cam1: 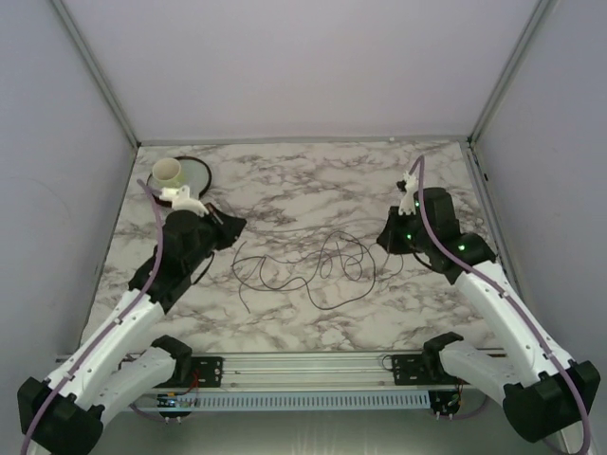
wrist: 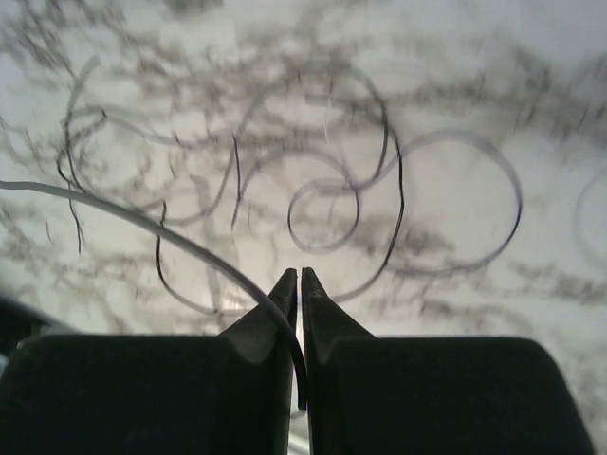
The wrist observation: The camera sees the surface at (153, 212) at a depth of 39 cm.
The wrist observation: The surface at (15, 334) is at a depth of 47 cm.
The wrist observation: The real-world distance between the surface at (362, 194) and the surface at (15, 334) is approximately 47 cm.
